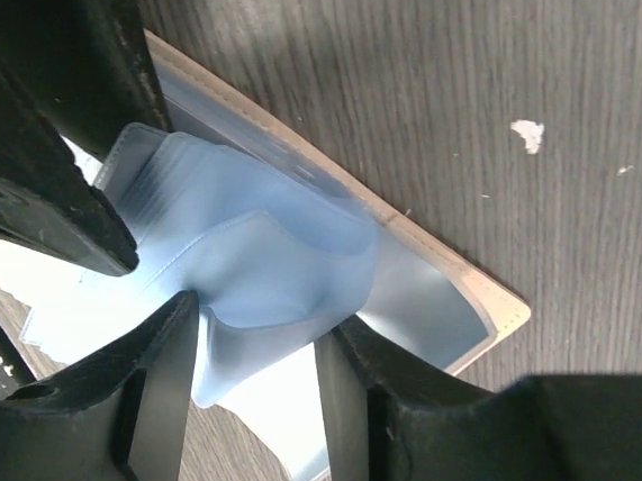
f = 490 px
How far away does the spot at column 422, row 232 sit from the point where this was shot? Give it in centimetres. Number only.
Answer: 14.5
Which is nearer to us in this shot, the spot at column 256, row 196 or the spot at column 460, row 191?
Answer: spot at column 256, row 196
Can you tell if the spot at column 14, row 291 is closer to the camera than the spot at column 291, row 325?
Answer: no
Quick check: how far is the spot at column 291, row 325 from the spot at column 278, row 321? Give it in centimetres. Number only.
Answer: 0.4
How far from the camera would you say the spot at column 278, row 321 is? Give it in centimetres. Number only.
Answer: 13.0
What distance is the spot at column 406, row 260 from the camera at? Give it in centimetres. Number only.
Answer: 14.6
